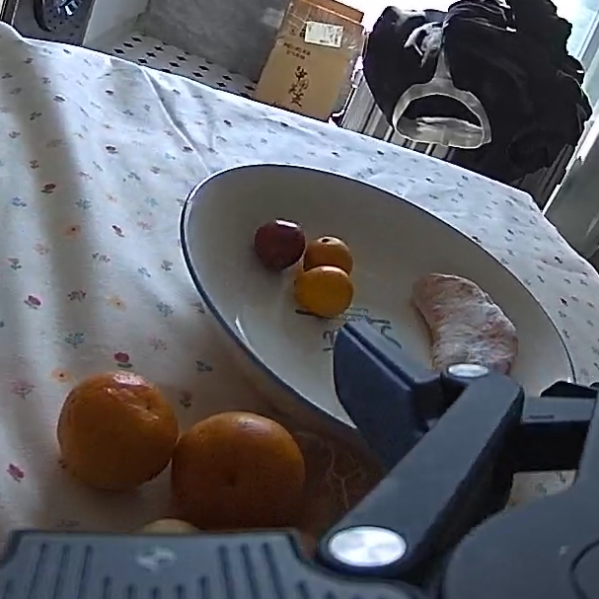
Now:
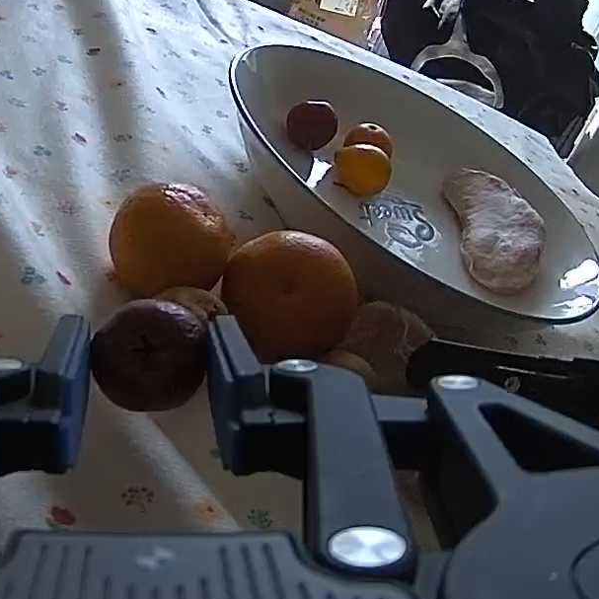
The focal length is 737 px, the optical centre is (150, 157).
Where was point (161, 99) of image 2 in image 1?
[117, 239]
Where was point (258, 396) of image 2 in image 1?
on the gripper
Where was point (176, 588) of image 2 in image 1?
on the gripper
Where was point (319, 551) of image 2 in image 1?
on the gripper
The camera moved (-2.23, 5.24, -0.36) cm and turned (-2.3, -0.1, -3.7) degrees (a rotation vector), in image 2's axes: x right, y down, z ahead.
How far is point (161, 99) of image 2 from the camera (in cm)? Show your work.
Same point in image 1: (117, 239)
Lens distortion: small
Without the rotation = (117, 239) rotated by (2.3, 0.1, 3.7) degrees = (114, 207)
Parallax in y = 207 - 99 = 108 px
Pixels from centre = 207 - 157 = 50 px
Depth = (focal length * move down - pixels from centre * move ahead) / parallax = (737 * 5.24 - 50 * (-0.36)) / 108 = (3861.88 - (-18)) / 108 = 3879.88 / 108 = 35.9 cm
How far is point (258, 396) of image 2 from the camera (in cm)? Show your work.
Same point in image 1: it moves with the camera, so can't triangulate
Depth by eye ~ 10.5 cm
